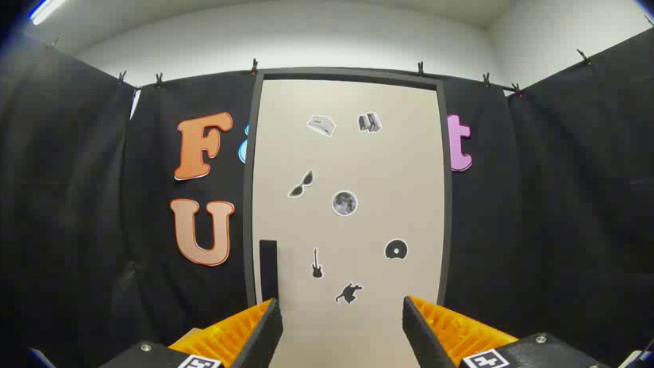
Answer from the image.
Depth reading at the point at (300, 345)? 29 cm
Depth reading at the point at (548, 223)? 72 cm
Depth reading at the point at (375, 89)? 32 cm
